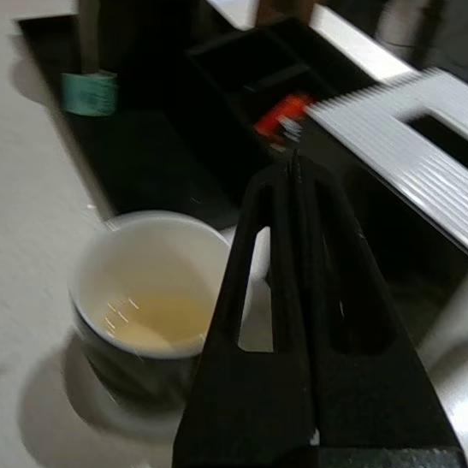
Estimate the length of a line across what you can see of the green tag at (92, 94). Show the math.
Physical size ≈ 4.9 cm
Edge pixels: (63, 94), (115, 94)
Size in pixels = 115 - 63 = 52 px
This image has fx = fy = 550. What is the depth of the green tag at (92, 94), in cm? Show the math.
Depth = focal length * physical size / size in pixels = 550 * 4.9 / 52 = 51.8 cm
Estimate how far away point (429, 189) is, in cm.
27.7
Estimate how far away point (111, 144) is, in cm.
49.8
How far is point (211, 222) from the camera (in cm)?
44.6
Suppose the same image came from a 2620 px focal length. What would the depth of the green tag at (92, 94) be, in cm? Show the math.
Depth = focal length * physical size / size in pixels = 2620 * 4.9 / 52 = 246.9 cm
